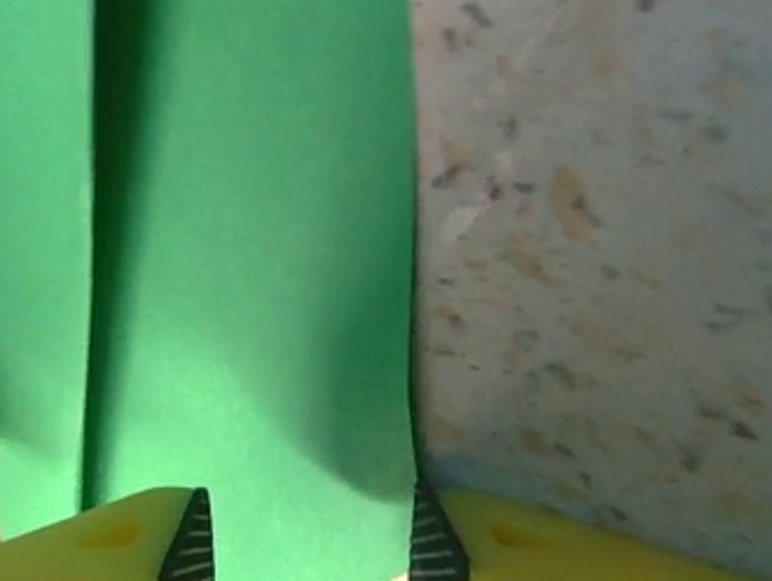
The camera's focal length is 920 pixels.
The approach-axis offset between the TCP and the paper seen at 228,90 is 1.8 centimetres.
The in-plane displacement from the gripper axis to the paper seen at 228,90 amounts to 0.8 centimetres left and 4.1 centimetres up.
